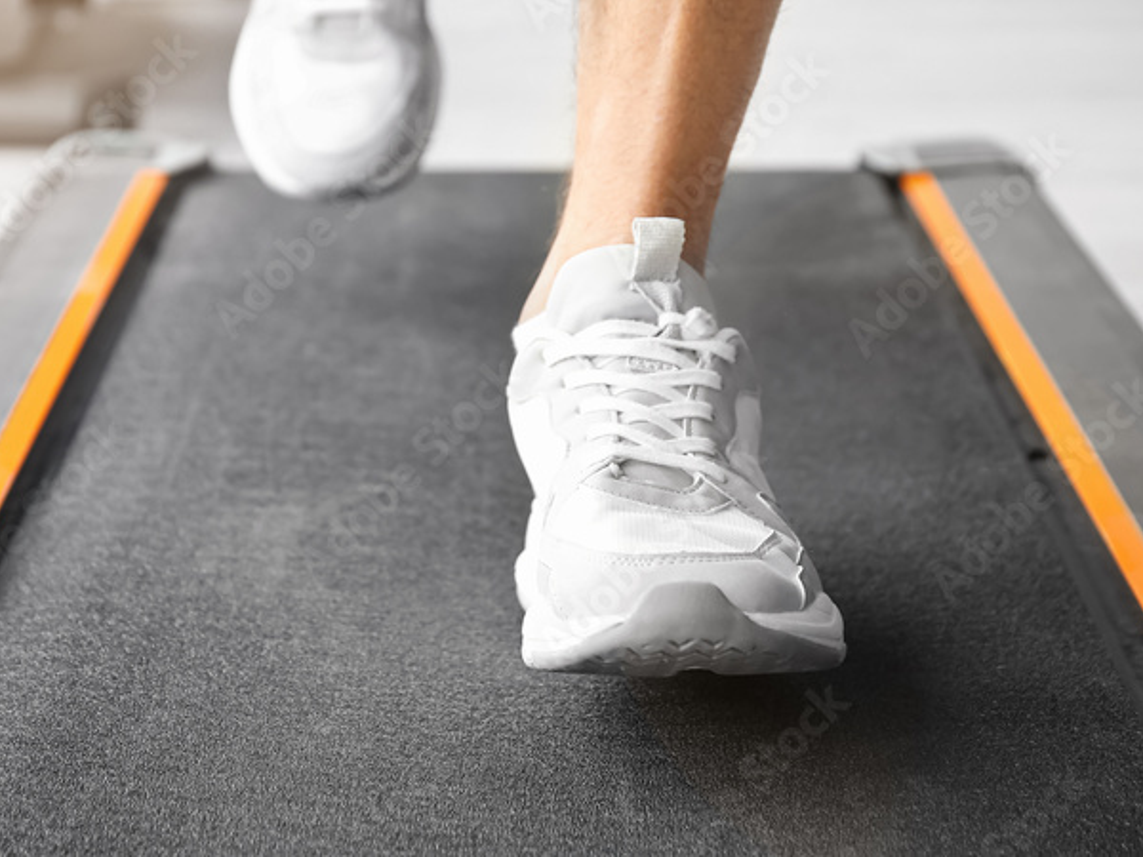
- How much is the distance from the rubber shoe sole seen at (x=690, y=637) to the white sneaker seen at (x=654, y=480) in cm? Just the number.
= 7.4
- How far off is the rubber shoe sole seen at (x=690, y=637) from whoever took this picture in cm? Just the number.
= 80.3
